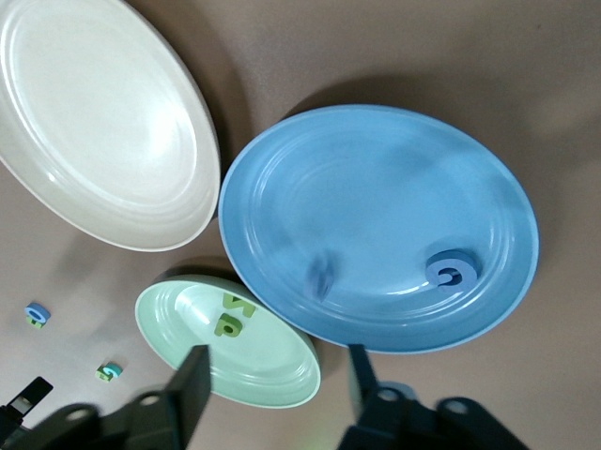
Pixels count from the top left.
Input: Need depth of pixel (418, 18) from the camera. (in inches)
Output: 6.8 in
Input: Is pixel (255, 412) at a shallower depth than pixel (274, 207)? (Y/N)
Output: N
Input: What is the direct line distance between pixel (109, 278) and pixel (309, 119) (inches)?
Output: 12.5 in
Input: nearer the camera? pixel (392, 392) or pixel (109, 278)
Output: pixel (392, 392)
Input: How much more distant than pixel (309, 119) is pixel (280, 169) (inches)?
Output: 1.3 in
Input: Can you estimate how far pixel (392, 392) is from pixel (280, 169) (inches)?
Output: 6.0 in
